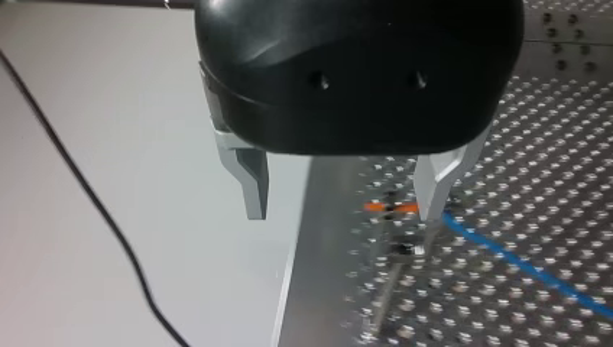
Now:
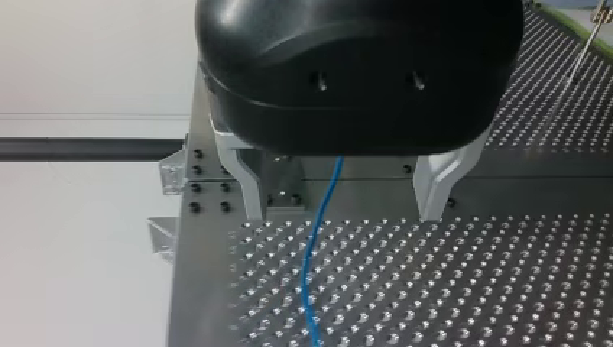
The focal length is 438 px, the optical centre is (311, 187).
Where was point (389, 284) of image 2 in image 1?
[506, 129]
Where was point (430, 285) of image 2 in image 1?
[546, 135]
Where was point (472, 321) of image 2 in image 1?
[579, 168]
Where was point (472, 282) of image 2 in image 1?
[589, 138]
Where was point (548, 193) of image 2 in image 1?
out of view
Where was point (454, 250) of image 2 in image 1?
[579, 110]
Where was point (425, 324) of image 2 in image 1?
[533, 163]
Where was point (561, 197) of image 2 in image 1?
out of view
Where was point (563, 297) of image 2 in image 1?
out of view
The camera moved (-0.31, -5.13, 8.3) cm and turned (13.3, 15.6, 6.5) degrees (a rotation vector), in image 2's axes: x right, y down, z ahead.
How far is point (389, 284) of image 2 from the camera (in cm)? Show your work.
Match in image 1: (506, 129)
Lens distortion: small
With the camera's turn undone = (506, 129) rotated by (-13.3, -15.6, -6.5) degrees = (373, 219)
Disparity in y = 219 - 284 = -65 px
Pixels from centre = 219 - 187 = 32 px
Depth = (focal length · move down - pixels from centre · move ahead) / disparity = (438 · (-5.13) - 32 · 8.3) / (-65) = (-2246.94 - 265.6) / (-65) = -2512.54 / (-65) = 38.7 cm
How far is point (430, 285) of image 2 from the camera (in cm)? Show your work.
Match in image 1: (546, 135)
Lens distortion: small
With the camera's turn undone = (546, 135) rotated by (-13.3, -15.6, -6.5) degrees = (407, 220)
Disparity in y = 220 - 285 = -65 px
Pixels from centre = 220 - 187 = 33 px
Depth = (focal length · move down - pixels from centre · move ahead) / disparity = (438 · (-5.13) - 33 · 8.3) / (-65) = (-2246.94 - 273.9) / (-65) = -2520.84 / (-65) = 38.8 cm
